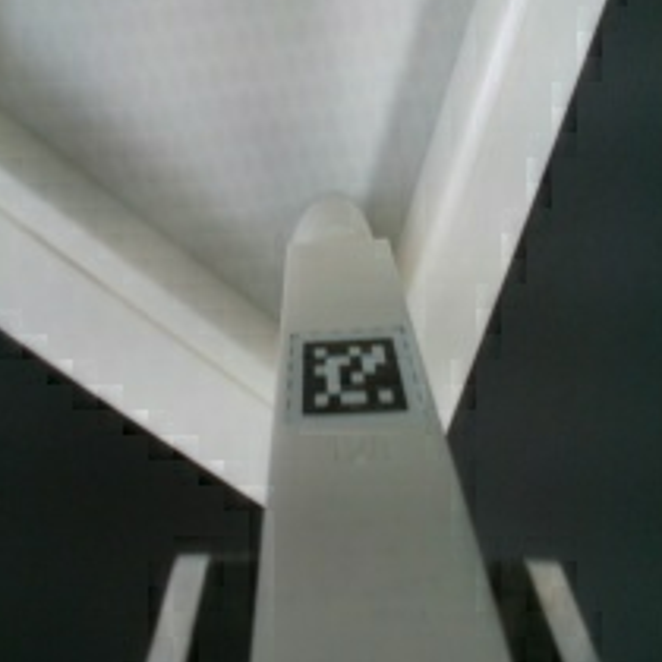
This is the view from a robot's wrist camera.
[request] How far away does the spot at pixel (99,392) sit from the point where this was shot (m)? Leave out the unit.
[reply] 0.161
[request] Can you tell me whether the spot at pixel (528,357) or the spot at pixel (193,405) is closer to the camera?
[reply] spot at pixel (193,405)
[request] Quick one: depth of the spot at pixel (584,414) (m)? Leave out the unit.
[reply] 0.208
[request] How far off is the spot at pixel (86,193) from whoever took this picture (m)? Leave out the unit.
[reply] 0.164
